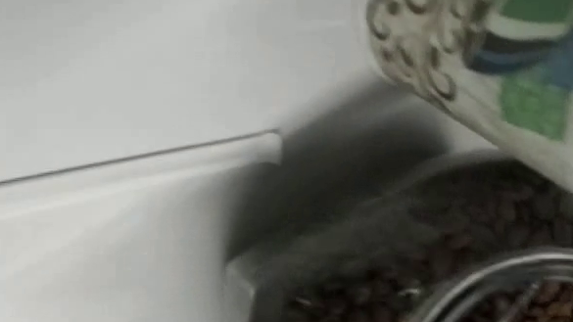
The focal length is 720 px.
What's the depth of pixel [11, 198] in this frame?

265 millimetres

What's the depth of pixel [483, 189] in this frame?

264 millimetres

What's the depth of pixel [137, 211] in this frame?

291 millimetres

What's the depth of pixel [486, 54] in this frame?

228 millimetres

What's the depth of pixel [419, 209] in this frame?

261 millimetres

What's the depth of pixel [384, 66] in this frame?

288 millimetres

